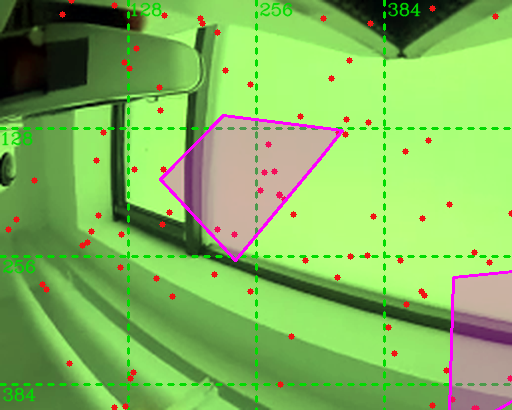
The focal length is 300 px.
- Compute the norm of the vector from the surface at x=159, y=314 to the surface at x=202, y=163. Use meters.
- Around 0.74 metres.
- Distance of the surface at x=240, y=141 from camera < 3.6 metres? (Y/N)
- Y
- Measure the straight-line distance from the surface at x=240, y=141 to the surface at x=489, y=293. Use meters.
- Best guess: 1.24 metres.
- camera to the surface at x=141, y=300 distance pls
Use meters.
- It's about 1.60 metres away.
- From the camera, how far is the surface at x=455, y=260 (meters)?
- 0.85 metres or so.
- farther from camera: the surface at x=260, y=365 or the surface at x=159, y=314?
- The surface at x=159, y=314, I'd say.
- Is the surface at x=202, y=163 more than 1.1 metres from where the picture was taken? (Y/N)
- Y
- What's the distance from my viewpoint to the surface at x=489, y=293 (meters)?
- The depth is 0.78 metres.
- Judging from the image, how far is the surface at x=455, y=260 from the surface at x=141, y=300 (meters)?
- That's roughly 1.48 metres.
